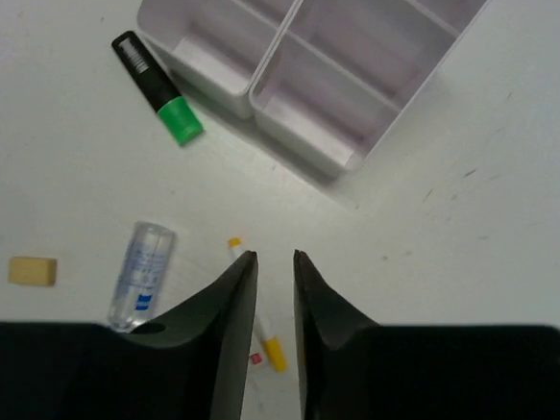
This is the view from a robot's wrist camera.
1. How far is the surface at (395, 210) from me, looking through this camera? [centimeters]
33.6
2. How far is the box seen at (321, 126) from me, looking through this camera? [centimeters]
33.4
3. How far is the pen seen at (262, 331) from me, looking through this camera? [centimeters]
32.6
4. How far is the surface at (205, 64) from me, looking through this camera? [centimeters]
33.5
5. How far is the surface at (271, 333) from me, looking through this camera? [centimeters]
32.8
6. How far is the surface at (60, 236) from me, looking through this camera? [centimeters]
33.1
